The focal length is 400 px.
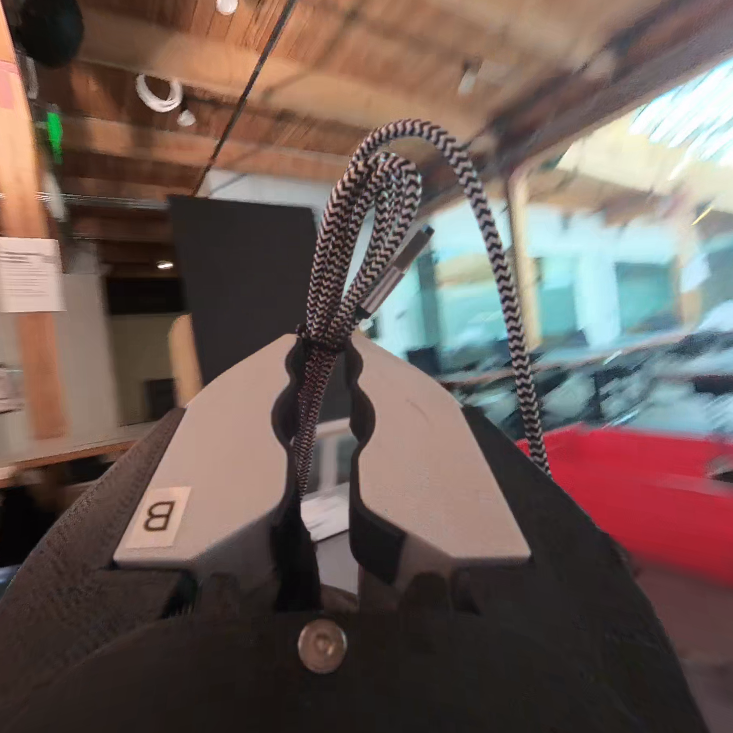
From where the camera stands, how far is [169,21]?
271.4 centimetres

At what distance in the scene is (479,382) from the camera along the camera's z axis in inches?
111.62

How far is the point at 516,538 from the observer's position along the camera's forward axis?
0.071m

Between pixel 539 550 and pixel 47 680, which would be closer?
pixel 47 680

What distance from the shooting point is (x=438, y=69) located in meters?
3.766

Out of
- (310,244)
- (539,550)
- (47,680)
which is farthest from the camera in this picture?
(310,244)

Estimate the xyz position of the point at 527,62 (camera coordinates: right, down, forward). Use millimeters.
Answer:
(1435, -2794, 3906)

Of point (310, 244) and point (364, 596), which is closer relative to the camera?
point (364, 596)

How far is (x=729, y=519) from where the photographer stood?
417 mm

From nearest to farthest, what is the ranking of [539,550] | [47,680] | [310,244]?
[47,680]
[539,550]
[310,244]

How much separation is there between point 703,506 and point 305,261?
0.646 meters

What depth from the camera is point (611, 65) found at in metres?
3.839

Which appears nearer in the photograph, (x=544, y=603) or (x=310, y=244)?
(x=544, y=603)

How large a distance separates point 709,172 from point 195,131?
517.2cm

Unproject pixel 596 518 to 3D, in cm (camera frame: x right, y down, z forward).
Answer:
(27.8, 19.0, 52.8)

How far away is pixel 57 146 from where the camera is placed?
2.853 m

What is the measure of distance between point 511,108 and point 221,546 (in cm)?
562.8

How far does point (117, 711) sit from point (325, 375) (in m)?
0.110

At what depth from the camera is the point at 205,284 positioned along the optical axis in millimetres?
634

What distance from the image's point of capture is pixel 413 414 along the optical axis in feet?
0.332

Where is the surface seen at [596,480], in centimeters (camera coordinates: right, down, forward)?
(27.1, 13.9, 51.5)

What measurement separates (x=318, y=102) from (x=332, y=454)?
370.4 cm

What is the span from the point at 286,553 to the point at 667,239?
5.808 metres
